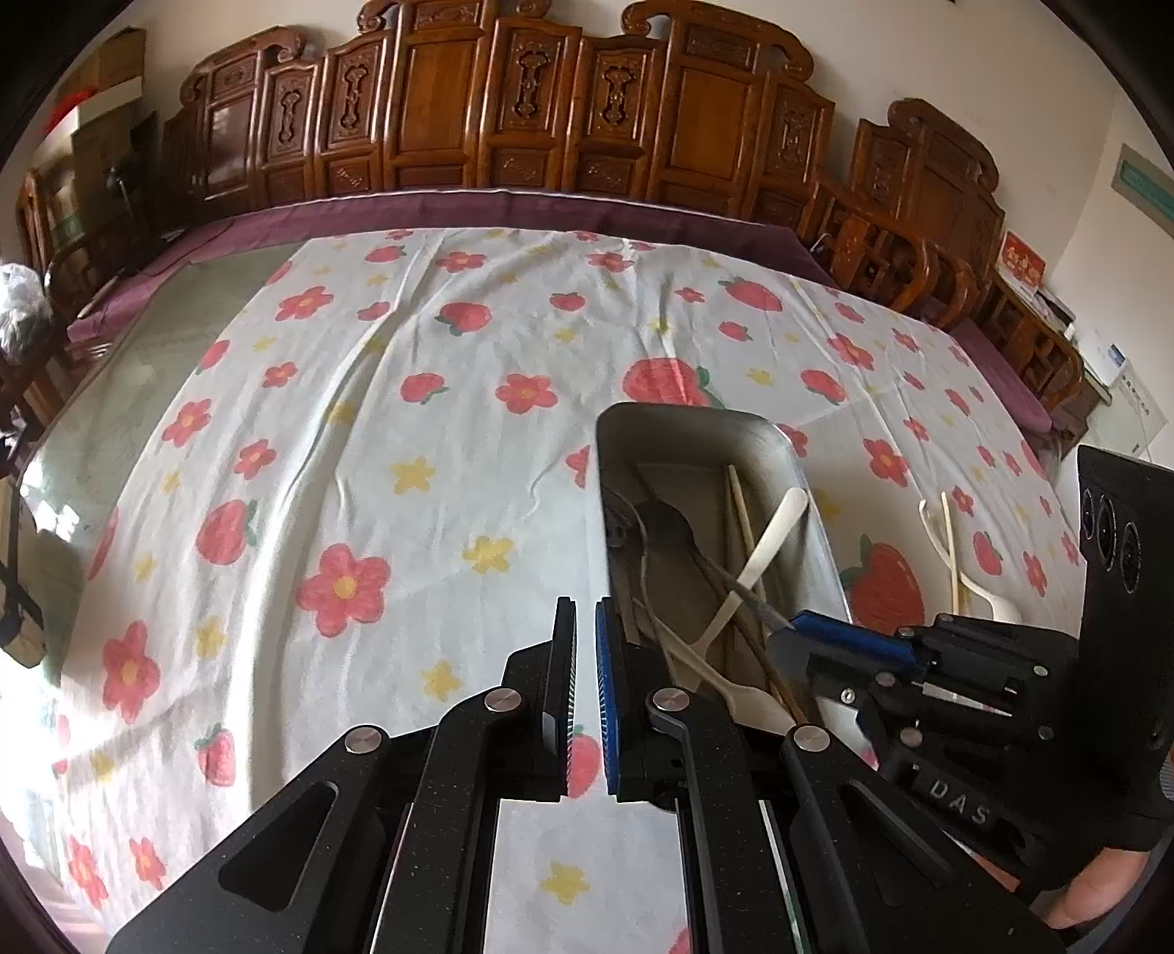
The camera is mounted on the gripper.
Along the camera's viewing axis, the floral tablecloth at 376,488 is 260 mm out.
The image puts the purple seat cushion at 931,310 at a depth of 699 mm.
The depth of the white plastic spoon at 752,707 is 193 mm.
